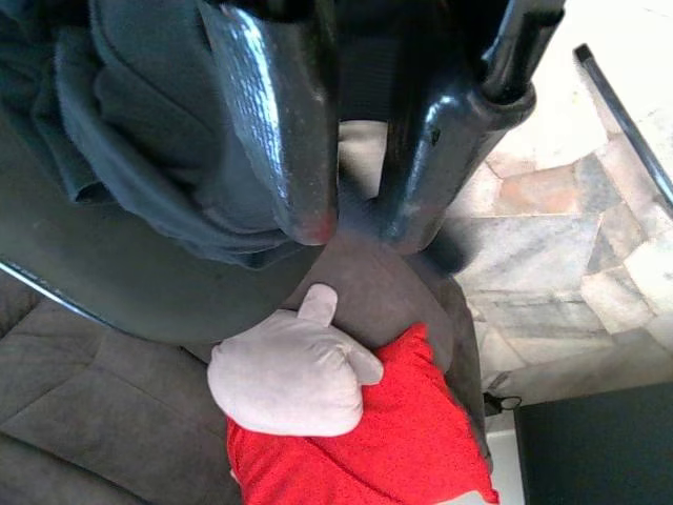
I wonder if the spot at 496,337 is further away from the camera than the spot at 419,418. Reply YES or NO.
YES
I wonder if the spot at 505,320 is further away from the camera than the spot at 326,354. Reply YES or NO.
YES
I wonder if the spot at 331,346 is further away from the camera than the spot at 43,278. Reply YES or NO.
YES
